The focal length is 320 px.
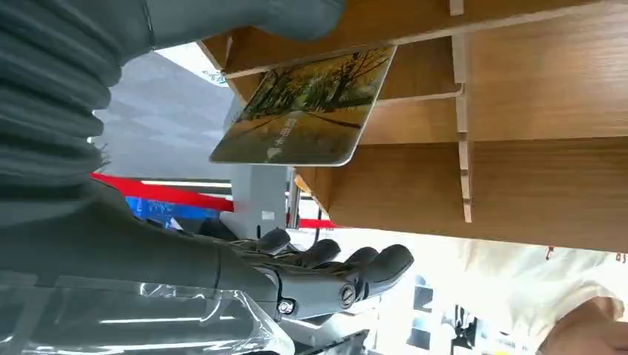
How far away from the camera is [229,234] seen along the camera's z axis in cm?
115.2

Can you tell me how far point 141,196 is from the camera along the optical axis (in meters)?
0.919
